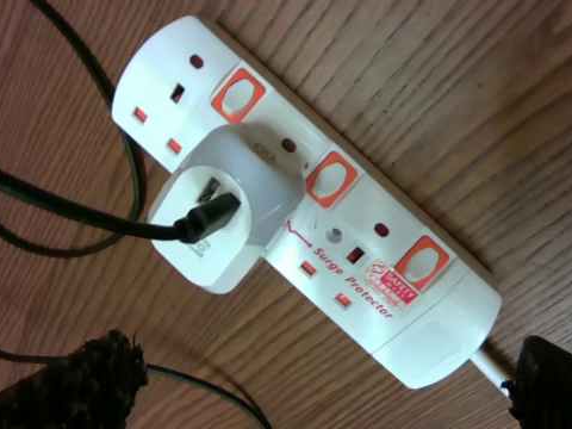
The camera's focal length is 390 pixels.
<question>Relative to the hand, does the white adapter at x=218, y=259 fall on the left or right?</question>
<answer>For the white adapter at x=218, y=259, it's left.</answer>
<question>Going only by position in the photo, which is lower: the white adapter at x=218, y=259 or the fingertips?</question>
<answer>In the photo, the fingertips appear lower than the white adapter at x=218, y=259.</answer>
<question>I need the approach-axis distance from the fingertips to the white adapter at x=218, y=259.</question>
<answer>6.0 cm ahead.</answer>
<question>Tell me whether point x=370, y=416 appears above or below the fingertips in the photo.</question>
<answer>In the photo, point x=370, y=416 is below the fingertips.</answer>
